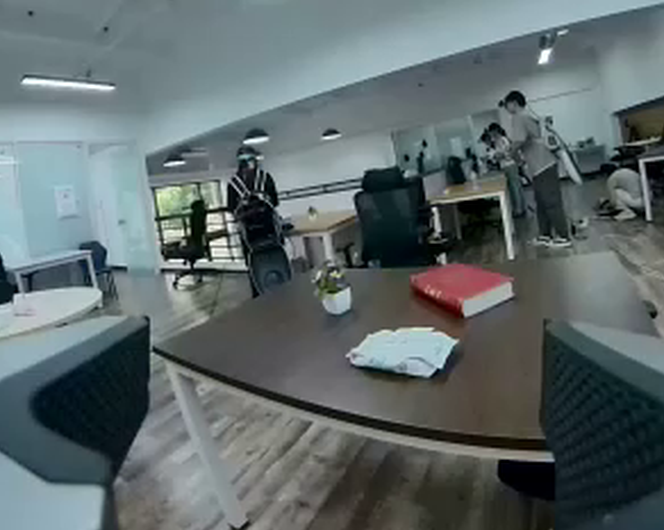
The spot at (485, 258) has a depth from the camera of 11.5 feet.
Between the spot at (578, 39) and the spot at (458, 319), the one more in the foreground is the spot at (458, 319).
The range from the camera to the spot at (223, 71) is 13.6 feet.
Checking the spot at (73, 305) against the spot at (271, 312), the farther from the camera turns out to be the spot at (73, 305).
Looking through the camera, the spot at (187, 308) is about 13.0 feet away.
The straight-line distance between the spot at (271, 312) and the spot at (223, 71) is 14.1 feet.
